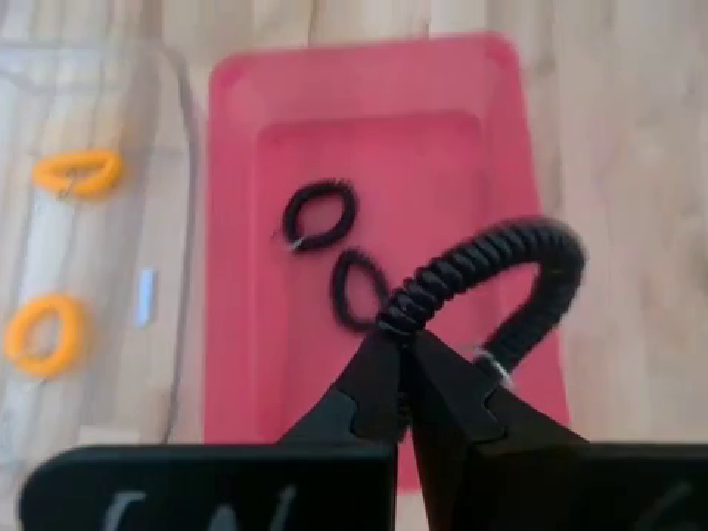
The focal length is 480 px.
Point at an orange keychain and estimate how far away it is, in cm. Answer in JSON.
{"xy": [52, 304], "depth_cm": 32.5}
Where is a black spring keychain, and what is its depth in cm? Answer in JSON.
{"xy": [328, 189], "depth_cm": 33.1}
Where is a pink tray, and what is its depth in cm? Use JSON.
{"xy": [393, 117], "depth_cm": 34.9}
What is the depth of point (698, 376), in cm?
30.7
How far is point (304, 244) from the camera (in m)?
0.32
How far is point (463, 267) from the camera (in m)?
0.10
